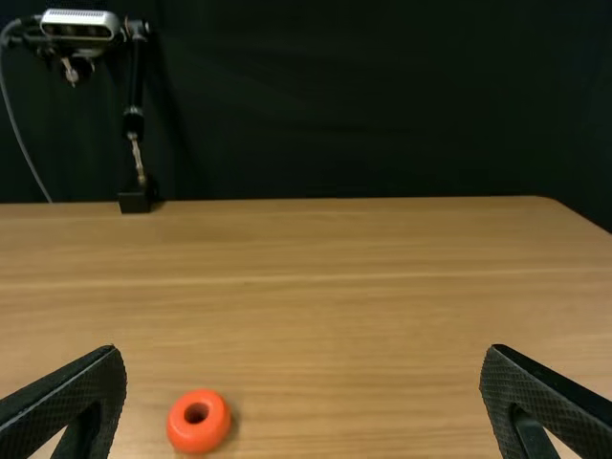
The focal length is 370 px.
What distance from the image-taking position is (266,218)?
0.571 meters

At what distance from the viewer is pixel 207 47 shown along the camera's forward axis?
0.622m

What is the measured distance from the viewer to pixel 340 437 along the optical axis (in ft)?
0.852

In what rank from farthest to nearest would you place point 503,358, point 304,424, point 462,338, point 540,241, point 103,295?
point 540,241 → point 103,295 → point 462,338 → point 304,424 → point 503,358

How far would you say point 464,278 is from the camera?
42.8 centimetres

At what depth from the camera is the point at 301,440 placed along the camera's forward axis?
0.258m

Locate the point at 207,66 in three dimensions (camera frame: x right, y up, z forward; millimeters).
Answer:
(-158, 283, 634)

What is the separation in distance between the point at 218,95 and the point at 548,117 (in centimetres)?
58.5

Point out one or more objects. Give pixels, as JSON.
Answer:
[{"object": "orange ring", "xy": [200, 422]}]

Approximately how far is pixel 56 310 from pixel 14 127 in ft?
1.583

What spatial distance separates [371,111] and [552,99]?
313 millimetres

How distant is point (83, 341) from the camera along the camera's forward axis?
341mm

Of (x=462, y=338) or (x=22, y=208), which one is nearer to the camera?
(x=462, y=338)

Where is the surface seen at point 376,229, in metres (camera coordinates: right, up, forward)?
(0.111, 0.003, 0.541)

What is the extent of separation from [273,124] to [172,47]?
0.211 meters

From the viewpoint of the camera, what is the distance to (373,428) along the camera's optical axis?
0.871ft

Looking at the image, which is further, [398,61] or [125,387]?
[398,61]

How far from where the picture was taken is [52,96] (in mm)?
656
